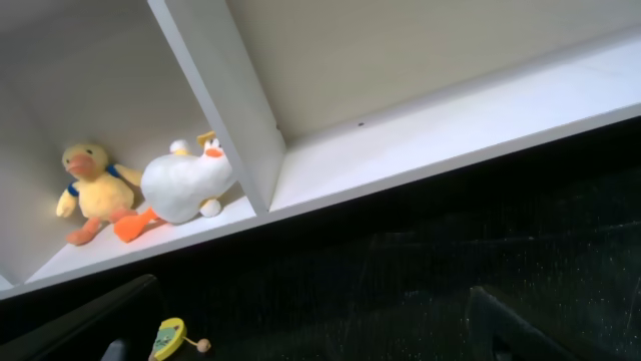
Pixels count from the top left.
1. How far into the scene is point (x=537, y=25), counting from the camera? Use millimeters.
That's 426 millimeters.
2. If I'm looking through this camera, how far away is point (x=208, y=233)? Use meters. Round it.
The depth is 0.33 meters.
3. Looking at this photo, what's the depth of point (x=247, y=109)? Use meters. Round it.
Looks like 0.35 meters.
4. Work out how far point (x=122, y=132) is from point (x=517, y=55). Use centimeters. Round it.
About 55 centimeters apart.
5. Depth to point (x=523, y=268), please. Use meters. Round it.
Roughly 0.27 meters from the viewpoint.
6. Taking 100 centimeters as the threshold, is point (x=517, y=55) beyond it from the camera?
No
